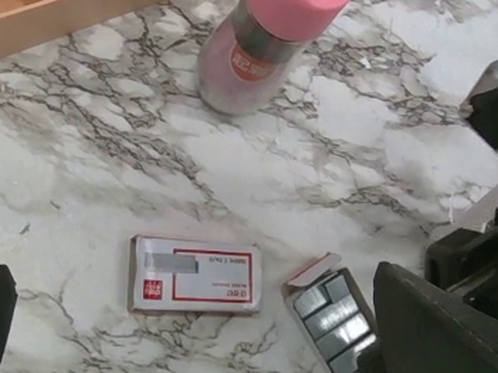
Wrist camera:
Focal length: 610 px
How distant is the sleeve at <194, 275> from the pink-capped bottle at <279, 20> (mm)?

It's about 135 mm.

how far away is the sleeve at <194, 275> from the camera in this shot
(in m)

The camera is 0.317 m from the sleeve at <194, 275>.

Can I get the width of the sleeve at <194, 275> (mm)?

roughly 36 mm

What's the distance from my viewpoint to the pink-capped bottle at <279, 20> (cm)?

Depth: 26.4 cm.

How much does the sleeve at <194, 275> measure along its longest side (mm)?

close to 70 mm

